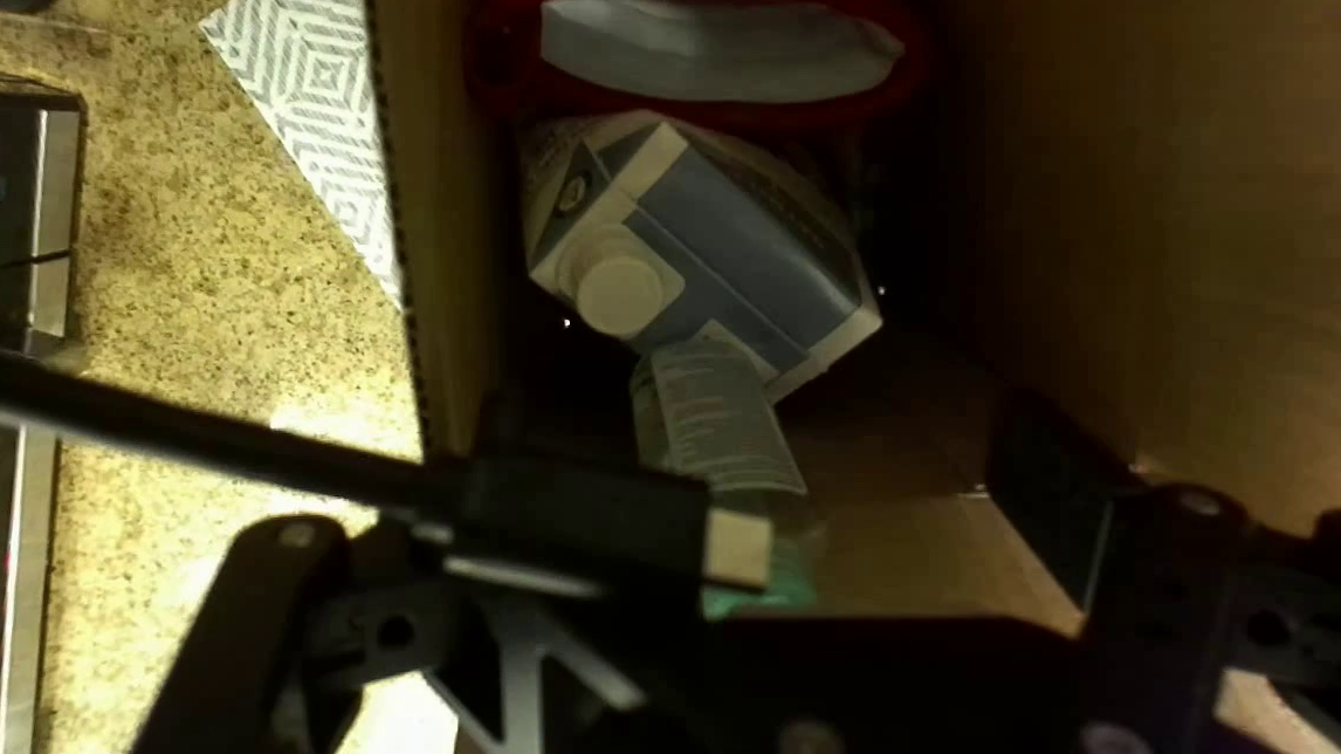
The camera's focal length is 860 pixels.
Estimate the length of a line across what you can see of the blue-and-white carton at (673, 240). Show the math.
Physical span ~ 11.8 cm
Endpoints: (524, 188), (878, 313)
Span in pixels = sqrt((878 - 524)**2 + (313 - 188)**2) = 375 px
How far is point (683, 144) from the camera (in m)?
0.232
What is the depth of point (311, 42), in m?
0.435
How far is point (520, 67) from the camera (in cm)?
28.5
